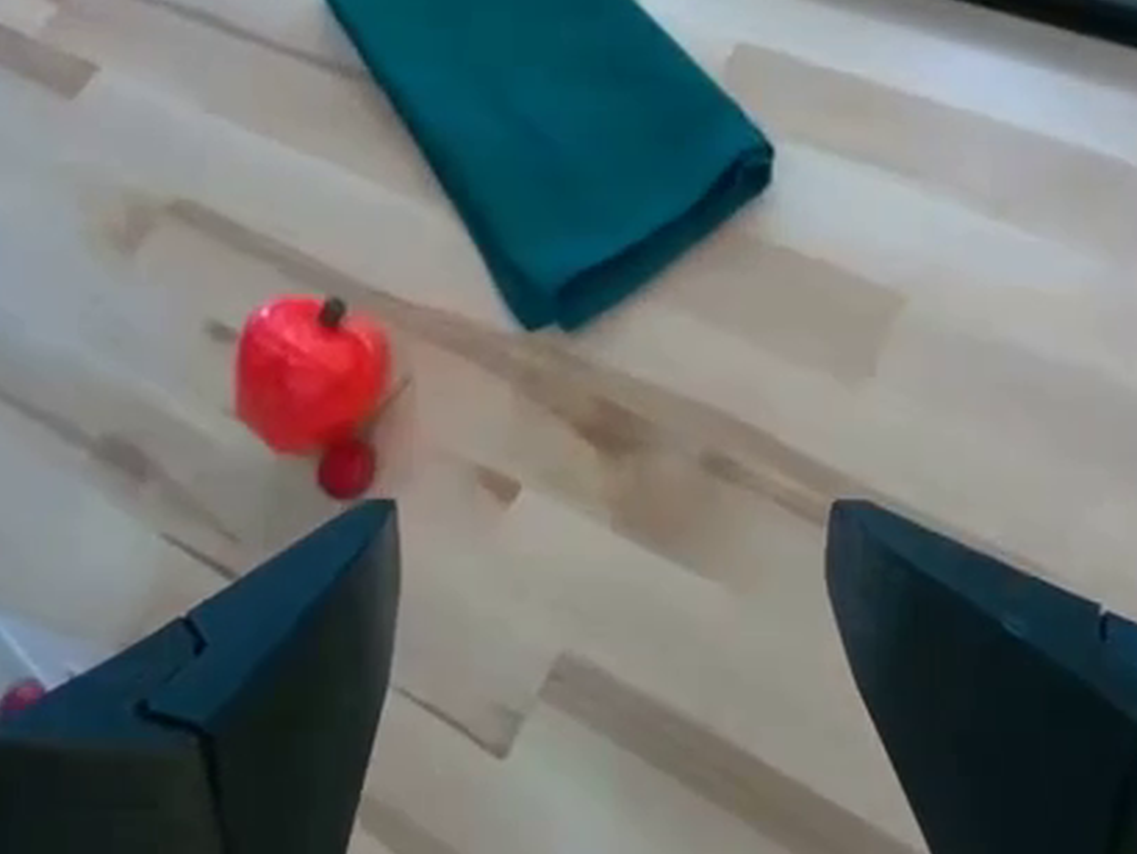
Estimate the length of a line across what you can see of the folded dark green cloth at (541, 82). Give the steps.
Actual span ≈ 11.8 cm
Edges: (422, 154), (650, 17)
Span in pixels = √((650 − 422)² + (154 − 17)²) = 266 px
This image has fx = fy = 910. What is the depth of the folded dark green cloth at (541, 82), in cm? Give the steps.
Depth = focal length × actual span / span in pixels = 910 × 11.8 / 266 = 40.4 cm
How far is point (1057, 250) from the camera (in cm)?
33.7
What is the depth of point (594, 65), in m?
0.40
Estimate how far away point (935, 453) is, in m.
0.32
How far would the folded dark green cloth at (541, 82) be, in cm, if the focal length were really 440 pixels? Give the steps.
Depth = focal length × actual span / span in pixels = 440 × 11.8 / 266 = 19.5 cm
